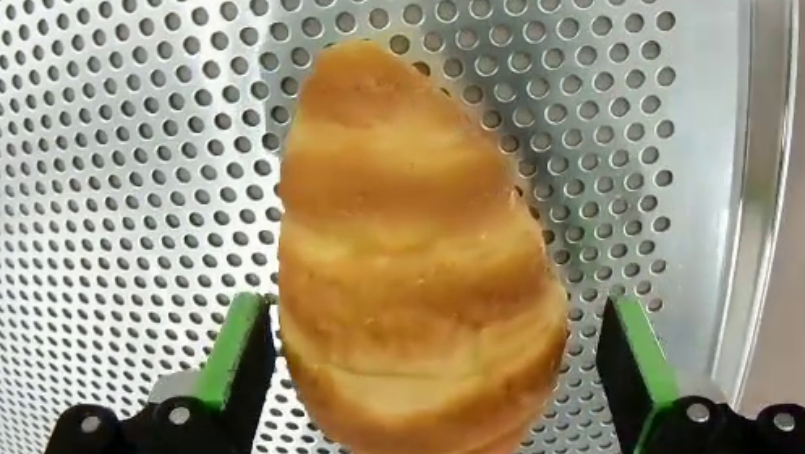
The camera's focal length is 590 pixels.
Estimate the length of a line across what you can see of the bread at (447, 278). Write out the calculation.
True size ≈ 6.2 cm
Edge pixels: (279, 278), (557, 278)
Size in the image = 557 - 279 = 278 px
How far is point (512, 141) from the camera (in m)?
0.148
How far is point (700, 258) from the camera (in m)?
0.157
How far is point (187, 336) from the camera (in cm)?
17.6
